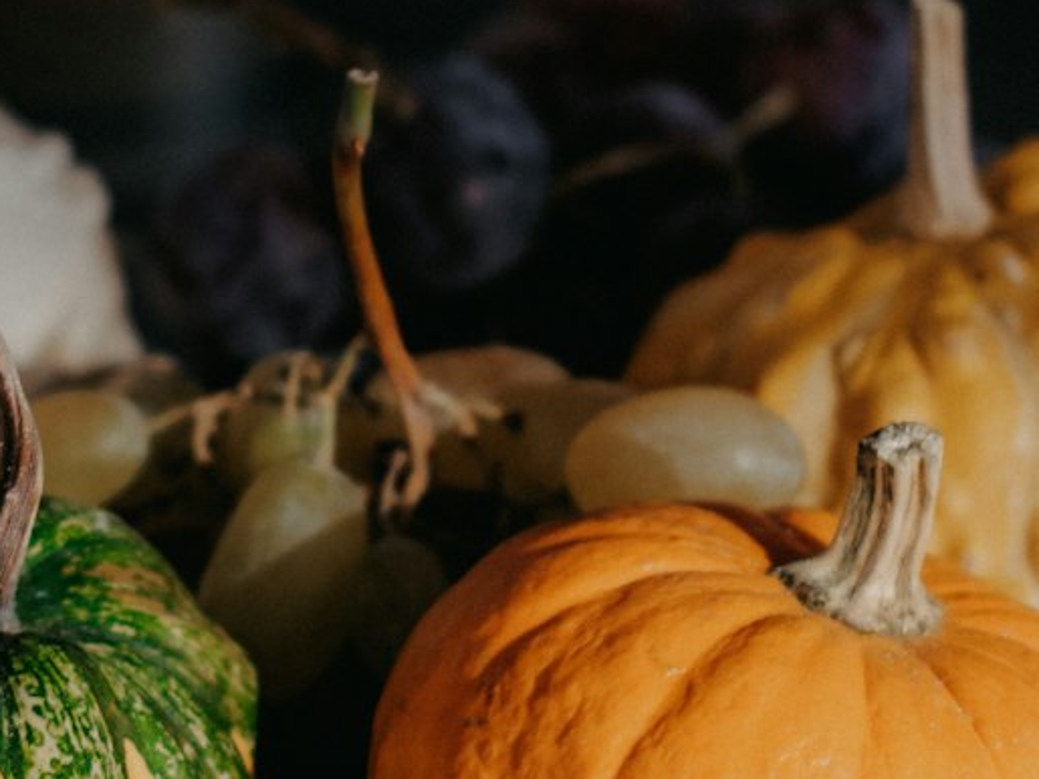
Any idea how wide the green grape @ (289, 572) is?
Just about 1.6 centimetres.
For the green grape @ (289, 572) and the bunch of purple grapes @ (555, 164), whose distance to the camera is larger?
Looks like the bunch of purple grapes.
